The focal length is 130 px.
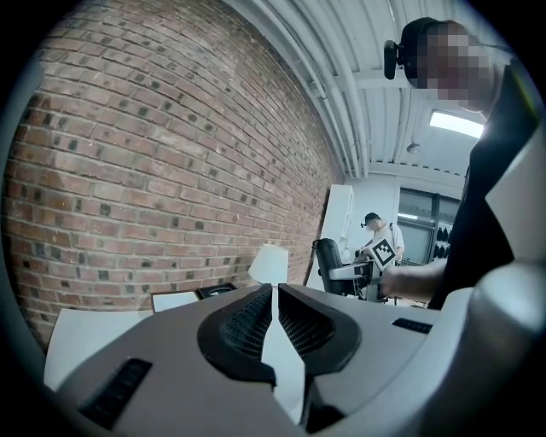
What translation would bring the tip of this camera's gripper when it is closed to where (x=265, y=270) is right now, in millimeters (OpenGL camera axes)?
(-40, -205, -502)

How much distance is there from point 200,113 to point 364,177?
9.113 ft

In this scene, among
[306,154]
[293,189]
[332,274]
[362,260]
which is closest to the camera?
[332,274]

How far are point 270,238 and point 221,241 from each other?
38.7 cm

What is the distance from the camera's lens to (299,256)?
1382 mm

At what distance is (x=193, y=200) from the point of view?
48.5 cm

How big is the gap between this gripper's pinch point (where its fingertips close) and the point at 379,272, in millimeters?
285

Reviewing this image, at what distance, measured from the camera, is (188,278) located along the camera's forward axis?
50.8 centimetres

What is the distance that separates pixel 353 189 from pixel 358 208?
413 mm

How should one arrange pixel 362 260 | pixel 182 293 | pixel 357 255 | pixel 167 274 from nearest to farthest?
pixel 362 260
pixel 357 255
pixel 167 274
pixel 182 293

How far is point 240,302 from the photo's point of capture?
7.8cm

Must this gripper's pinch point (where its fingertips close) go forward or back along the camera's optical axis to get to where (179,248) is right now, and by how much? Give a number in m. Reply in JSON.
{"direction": "forward", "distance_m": 0.357}

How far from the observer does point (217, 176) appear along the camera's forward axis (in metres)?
0.55

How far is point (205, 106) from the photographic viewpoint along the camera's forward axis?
16.41 inches

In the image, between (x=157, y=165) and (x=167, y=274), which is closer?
(x=157, y=165)

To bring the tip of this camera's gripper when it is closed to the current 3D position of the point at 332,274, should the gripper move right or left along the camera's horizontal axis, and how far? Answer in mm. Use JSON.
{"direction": "right", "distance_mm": 130}

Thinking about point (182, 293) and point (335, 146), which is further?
point (335, 146)

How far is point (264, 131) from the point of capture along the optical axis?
0.70 metres

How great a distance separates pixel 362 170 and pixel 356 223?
102.5cm

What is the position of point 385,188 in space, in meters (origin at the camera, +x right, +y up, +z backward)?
(2.233, 0.594, -2.033)

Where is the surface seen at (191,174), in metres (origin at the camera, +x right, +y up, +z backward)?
(-0.326, 0.177, -0.458)

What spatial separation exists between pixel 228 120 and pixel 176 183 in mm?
382

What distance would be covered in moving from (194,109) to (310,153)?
1.06 metres

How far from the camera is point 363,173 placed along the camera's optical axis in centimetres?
208.9

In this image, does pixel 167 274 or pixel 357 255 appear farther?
pixel 167 274

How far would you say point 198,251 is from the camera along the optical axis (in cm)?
53.5

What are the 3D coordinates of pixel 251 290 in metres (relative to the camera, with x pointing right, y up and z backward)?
(-0.017, -0.060, -0.098)
